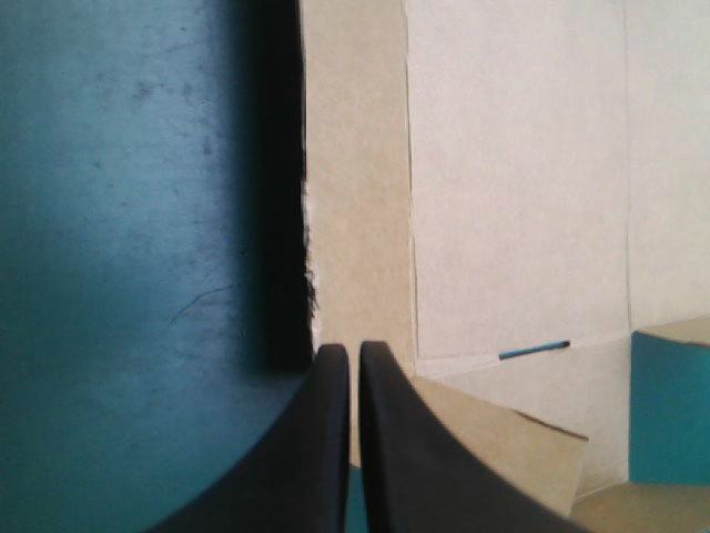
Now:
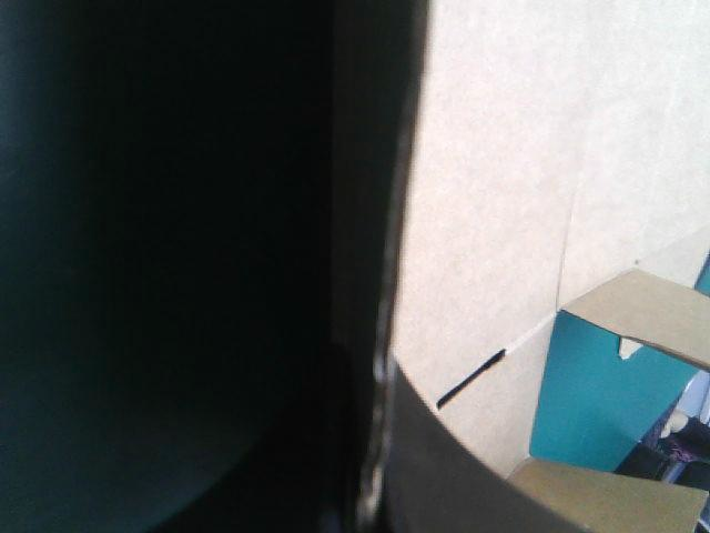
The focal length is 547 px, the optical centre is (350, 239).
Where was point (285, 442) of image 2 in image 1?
on the gripper
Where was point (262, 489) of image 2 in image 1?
on the gripper
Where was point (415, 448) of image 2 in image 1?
on the gripper
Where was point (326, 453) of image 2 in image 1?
on the gripper
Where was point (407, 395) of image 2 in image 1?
on the gripper
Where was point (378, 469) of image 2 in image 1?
on the gripper
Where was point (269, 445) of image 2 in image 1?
on the gripper
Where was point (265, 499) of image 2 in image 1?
on the gripper
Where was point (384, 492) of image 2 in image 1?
on the gripper
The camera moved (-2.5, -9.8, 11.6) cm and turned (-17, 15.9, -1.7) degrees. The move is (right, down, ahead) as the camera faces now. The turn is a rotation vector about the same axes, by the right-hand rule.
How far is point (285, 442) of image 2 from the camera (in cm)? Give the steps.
Same point in image 1: it moves with the camera, so can't triangulate
Estimated depth ≈ 7.9 cm
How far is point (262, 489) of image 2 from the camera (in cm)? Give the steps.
Same point in image 1: it moves with the camera, so can't triangulate
Estimated depth ≈ 6.7 cm
